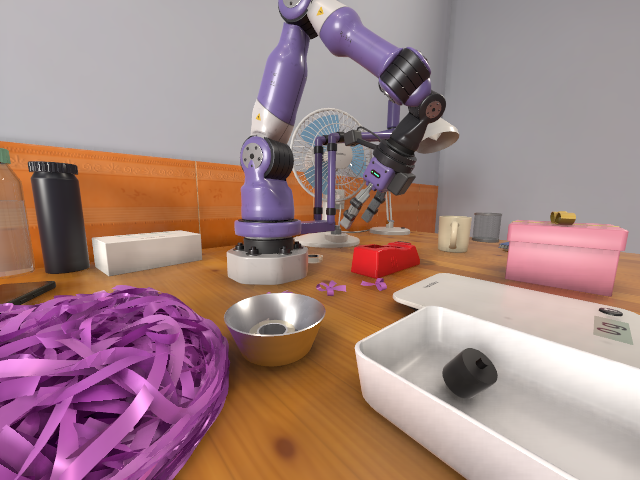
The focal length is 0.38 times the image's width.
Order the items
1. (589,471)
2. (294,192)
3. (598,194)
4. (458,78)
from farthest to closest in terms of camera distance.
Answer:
(458,78) → (598,194) → (294,192) → (589,471)

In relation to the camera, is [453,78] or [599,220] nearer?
[599,220]

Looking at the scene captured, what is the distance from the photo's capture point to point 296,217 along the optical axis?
96.3cm

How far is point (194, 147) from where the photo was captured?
27.80 inches

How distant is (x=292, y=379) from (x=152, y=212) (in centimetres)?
62.6

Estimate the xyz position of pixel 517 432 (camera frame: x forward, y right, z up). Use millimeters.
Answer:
(155, 118, -115)

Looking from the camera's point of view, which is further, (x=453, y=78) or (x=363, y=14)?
(x=453, y=78)

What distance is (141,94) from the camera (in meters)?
0.614

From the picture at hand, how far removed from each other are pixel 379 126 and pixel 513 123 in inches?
31.71

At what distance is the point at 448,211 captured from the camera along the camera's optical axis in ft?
5.659

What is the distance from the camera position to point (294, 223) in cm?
44.8

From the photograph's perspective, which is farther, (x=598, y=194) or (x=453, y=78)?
(x=453, y=78)

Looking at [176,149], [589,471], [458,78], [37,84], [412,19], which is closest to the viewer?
[589,471]

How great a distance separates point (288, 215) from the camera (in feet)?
1.482

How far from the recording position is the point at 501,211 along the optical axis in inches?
59.43

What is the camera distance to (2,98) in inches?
18.76

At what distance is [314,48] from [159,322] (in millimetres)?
1069

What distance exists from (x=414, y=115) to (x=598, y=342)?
32.7cm

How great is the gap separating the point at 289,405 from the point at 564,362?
19.2cm

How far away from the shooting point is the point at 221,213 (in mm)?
770

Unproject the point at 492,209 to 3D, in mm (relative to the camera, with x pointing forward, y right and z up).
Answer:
(1541, 1024, 181)

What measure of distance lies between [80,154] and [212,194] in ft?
0.930

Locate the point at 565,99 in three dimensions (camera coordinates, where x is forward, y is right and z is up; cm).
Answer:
(127.3, 120.4, 68.9)
